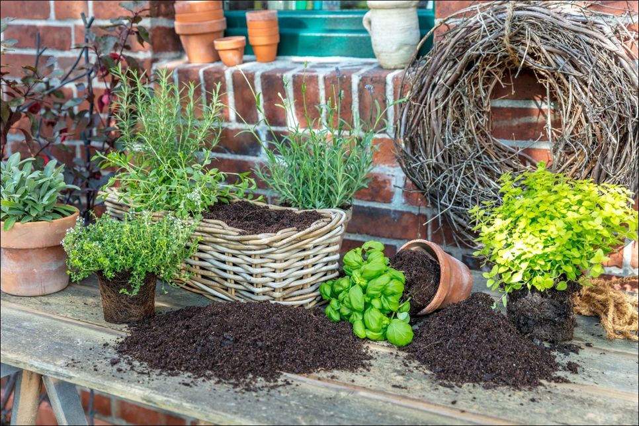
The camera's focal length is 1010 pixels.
The distance of the wicker basket @ column 261, row 258 from the terracotta pot @ column 447, row 276 is about 38 centimeters.
The width of the terracotta pot @ column 447, row 276 is 14 centimeters.
The estimated width of the stacked terracotta pot @ column 263, row 34 is 8 centimeters.
Physically, the wicker basket is about 49 centimeters in length.
Between the stacked terracotta pot @ column 263, row 34 and the terracotta pot @ column 447, row 276, the one lying at greater depth is the stacked terracotta pot.
The scene depth at the wicker basket is 206 centimeters.
